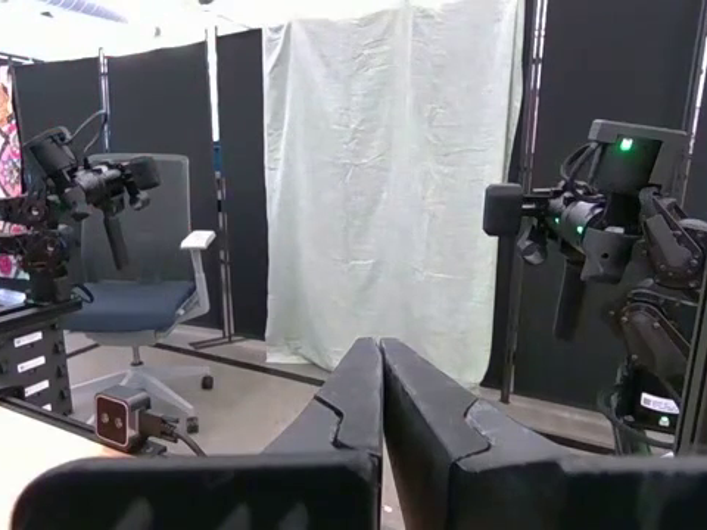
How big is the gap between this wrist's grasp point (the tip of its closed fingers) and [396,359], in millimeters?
19

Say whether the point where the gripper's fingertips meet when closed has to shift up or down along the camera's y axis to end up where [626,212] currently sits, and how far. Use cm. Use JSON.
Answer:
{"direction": "up", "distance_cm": 6.8}

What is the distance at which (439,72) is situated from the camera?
2.057 meters

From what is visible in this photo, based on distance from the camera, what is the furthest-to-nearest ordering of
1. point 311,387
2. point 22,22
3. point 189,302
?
1. point 22,22
2. point 311,387
3. point 189,302

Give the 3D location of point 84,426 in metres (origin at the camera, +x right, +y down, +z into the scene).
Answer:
(-0.273, 0.164, 0.466)

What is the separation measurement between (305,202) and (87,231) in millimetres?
1047

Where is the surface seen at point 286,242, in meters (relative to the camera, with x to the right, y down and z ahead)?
(-0.359, -0.121, 2.534)

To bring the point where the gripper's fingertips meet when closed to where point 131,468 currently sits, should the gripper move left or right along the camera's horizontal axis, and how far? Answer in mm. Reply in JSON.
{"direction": "left", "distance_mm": 22}

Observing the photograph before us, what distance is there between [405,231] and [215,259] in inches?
48.50

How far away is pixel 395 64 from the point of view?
7.012ft

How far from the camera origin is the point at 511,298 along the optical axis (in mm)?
2135

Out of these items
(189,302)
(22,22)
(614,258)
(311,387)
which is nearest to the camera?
(614,258)

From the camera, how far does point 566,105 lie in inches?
75.63

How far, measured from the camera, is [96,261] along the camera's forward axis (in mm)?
2177

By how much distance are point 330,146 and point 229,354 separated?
1392mm

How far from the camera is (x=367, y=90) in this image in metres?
2.217

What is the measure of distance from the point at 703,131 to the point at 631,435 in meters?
1.812

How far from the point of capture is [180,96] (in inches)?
108.42

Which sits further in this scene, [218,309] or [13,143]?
[13,143]

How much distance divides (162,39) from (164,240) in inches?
54.93

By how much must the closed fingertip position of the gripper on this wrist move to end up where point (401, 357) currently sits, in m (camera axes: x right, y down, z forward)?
(0.004, -0.003, -0.017)

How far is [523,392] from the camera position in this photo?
219.6 centimetres

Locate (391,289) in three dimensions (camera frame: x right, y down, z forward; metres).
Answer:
(0.180, 0.119, 2.328)

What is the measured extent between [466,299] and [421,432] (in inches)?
85.34

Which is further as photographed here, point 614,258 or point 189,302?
point 189,302

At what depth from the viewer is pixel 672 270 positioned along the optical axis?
421 millimetres

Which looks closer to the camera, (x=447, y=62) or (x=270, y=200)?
(x=447, y=62)
